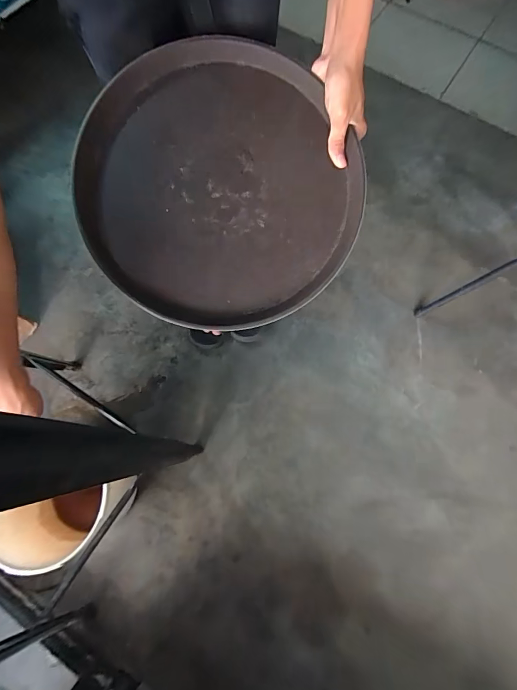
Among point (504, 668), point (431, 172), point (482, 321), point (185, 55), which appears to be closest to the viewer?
point (185, 55)

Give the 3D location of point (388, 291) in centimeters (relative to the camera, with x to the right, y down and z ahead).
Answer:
(37.6, -15.5, 103.4)

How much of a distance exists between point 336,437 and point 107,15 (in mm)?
866

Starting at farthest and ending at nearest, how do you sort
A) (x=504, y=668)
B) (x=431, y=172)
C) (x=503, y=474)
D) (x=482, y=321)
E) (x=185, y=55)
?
(x=431, y=172)
(x=482, y=321)
(x=503, y=474)
(x=504, y=668)
(x=185, y=55)

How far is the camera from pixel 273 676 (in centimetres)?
73.9

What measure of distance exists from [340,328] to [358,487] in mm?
403

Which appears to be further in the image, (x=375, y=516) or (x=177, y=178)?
(x=375, y=516)

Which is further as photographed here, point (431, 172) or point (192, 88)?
point (431, 172)

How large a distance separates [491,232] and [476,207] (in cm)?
9.3

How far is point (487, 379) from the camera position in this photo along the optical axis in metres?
0.94

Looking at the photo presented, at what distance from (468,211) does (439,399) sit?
0.60 m

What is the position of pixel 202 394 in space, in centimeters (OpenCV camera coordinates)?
(-14.3, 12.5, 93.3)

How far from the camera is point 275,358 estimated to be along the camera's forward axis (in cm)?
95.4

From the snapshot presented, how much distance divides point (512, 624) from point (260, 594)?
1.720 ft

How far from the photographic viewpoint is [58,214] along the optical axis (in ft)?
3.52

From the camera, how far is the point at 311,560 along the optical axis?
0.85 meters

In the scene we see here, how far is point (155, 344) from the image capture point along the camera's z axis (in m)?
0.97

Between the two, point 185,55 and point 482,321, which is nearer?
point 185,55

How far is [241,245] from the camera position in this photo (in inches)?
17.11

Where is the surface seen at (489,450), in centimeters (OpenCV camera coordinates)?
(56.6, 25.8, 88.2)

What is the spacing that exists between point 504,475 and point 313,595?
529 millimetres

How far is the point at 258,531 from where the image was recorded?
0.85 metres

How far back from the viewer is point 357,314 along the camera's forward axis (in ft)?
3.33
